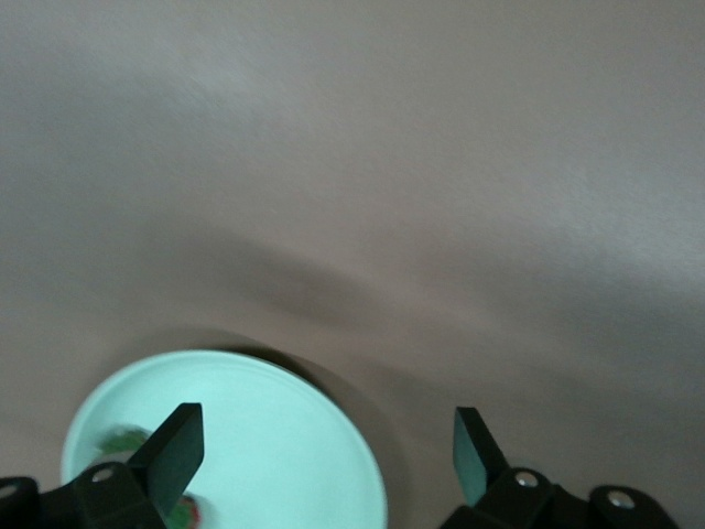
Operator: How far are the pincers' tips from the plate at (255,442)? No need to be exact.
Robot: About 5 inches
